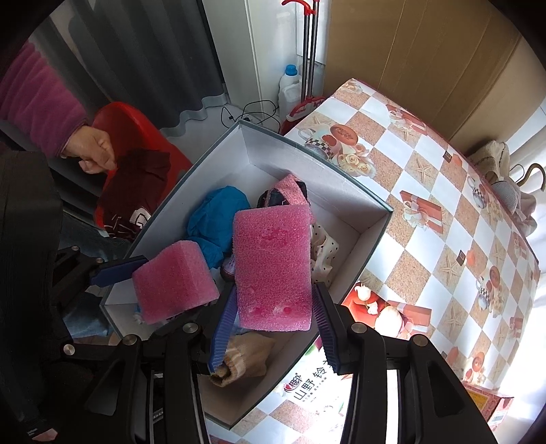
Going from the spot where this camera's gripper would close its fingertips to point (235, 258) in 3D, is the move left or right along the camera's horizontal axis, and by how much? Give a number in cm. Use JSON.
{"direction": "left", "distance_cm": 2.3}

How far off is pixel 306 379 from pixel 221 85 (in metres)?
1.268

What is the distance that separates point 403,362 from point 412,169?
35.3 centimetres

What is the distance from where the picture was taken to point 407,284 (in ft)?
0.854

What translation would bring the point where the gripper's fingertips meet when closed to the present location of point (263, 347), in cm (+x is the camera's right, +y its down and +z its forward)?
(-1.4, 9.3, 8.6)

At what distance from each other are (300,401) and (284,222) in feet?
0.644

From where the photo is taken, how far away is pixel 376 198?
0.628 ft

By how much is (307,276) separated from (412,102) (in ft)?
2.195

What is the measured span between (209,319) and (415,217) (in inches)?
12.92

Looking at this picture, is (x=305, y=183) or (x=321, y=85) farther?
(x=321, y=85)

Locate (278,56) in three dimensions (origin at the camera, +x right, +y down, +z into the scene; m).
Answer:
(0.018, -0.822, 0.723)

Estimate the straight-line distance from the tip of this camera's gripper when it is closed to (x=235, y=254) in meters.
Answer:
0.036

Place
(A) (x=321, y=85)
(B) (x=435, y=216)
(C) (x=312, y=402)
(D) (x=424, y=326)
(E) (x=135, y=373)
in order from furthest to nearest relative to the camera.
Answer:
(A) (x=321, y=85) > (B) (x=435, y=216) > (D) (x=424, y=326) > (C) (x=312, y=402) > (E) (x=135, y=373)

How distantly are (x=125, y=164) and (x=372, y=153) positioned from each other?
826 millimetres

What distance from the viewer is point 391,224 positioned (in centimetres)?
28.3

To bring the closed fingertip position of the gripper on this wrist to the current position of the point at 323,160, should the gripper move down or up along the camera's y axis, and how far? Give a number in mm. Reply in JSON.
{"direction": "up", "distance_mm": 112}

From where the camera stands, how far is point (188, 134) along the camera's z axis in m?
1.034

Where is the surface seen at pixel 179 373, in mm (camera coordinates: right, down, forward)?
(-30, 44, 51)

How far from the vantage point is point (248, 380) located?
0.726 ft

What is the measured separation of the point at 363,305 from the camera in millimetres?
196

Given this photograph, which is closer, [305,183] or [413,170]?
[305,183]

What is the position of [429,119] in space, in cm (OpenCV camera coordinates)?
(45.1, -33.5, 42.2)

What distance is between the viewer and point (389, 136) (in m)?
0.322

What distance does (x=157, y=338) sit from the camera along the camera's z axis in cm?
7.2

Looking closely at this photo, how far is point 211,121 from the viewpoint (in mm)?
1041

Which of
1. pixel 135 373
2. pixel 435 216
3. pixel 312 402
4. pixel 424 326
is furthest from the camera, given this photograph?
pixel 435 216

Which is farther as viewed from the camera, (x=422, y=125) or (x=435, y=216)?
(x=422, y=125)
